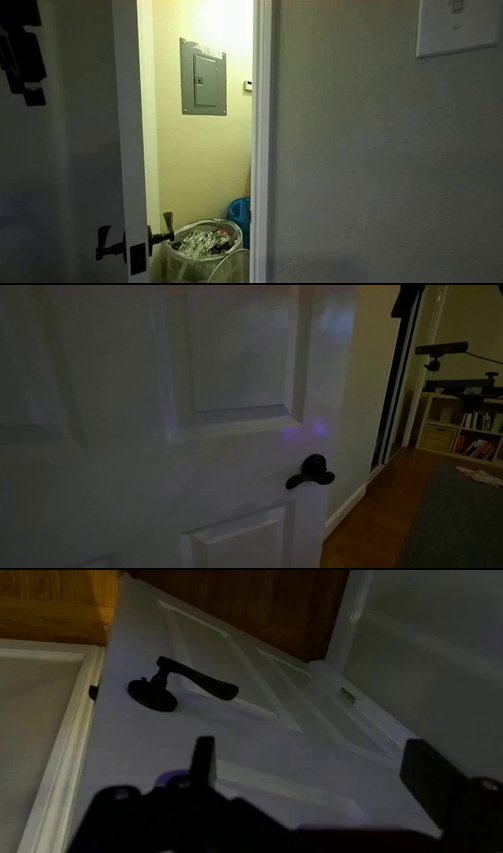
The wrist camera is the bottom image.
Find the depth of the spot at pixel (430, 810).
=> ~14.0 cm
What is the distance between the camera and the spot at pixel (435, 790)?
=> ~13.4 cm
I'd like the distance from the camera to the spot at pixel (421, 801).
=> ~14.6 cm
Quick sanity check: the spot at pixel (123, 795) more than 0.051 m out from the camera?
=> Yep
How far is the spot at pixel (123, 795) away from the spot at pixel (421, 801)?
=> ~11.8 cm
